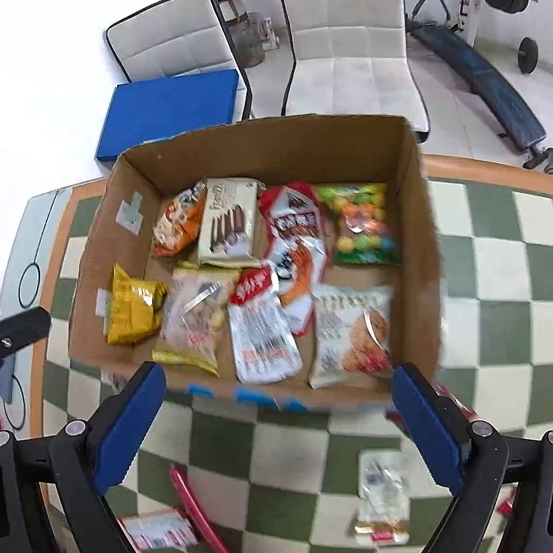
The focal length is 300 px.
From the camera's viewpoint, the closer of the pink strip and the brown cardboard box is the brown cardboard box.
The cream biscuit pack has a depth from the camera of 321 millimetres.
In the real world, the longest dimension of the orange-and-white bag is about 101 millimetres.
